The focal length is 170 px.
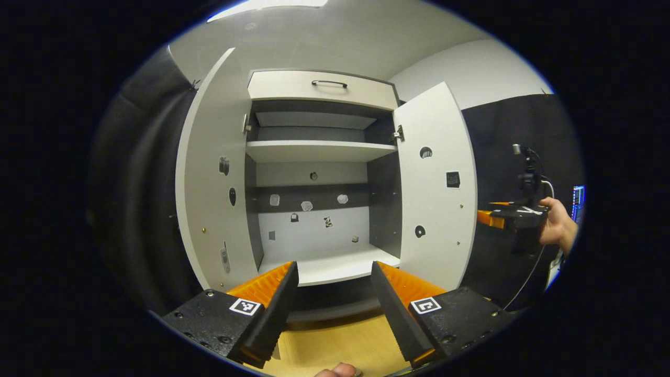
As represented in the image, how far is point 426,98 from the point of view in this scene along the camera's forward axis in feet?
1.109

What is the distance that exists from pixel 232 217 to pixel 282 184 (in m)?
0.381

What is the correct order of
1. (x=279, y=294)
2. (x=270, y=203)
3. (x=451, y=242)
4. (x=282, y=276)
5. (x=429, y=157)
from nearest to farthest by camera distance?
(x=279, y=294)
(x=282, y=276)
(x=451, y=242)
(x=429, y=157)
(x=270, y=203)

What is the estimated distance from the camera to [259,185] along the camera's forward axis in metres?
0.616

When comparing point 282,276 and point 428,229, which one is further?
point 428,229

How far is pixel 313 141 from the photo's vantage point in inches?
17.48

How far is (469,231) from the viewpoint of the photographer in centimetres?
25.5

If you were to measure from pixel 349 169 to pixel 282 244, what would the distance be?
0.460 meters

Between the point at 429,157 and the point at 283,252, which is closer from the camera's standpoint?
the point at 429,157

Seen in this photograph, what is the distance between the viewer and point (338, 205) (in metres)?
0.703

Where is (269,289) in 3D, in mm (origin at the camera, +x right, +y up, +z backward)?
(-45, -77, -90)

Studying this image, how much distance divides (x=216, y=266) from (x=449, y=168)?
48.2 centimetres

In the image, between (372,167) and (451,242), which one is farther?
(372,167)

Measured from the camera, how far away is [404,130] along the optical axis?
1.481 feet

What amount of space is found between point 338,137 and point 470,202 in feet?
1.991

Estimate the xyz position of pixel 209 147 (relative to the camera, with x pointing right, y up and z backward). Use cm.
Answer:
(-17.6, 6.9, -17.9)

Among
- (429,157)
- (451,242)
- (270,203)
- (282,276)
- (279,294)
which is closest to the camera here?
(279,294)

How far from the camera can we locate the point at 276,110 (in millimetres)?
461

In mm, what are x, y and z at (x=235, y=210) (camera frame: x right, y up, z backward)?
(-198, -44, -292)

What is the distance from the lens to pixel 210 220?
0.179m

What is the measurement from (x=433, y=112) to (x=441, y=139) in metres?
0.088

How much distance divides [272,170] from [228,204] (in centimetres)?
40.1

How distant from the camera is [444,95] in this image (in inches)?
10.94
